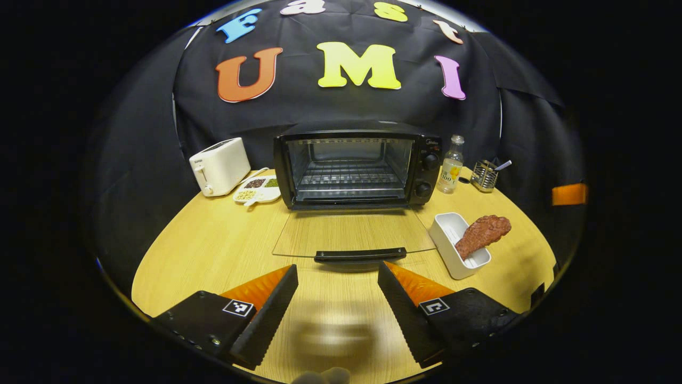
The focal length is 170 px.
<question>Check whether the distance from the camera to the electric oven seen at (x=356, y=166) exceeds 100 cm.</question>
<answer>nope</answer>
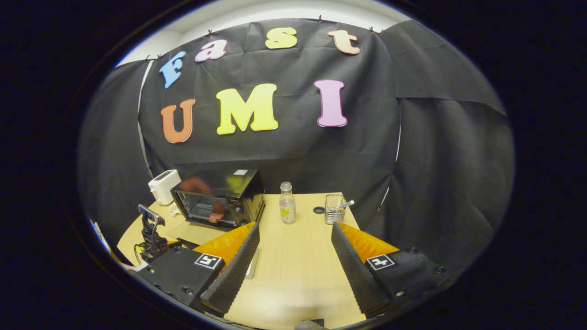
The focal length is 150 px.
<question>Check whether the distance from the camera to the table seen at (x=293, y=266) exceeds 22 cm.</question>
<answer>yep</answer>
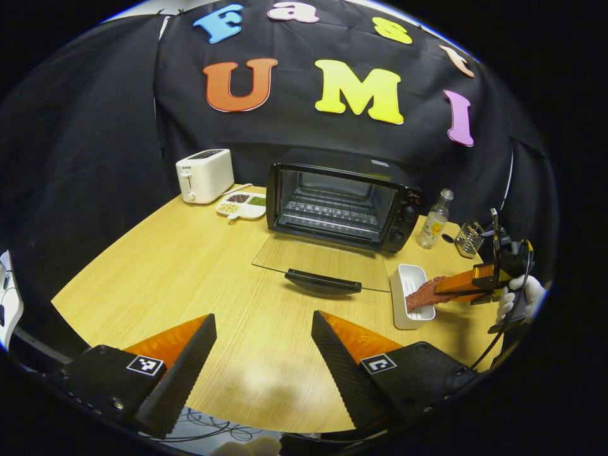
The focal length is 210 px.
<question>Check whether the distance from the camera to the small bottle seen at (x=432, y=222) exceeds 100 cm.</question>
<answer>nope</answer>
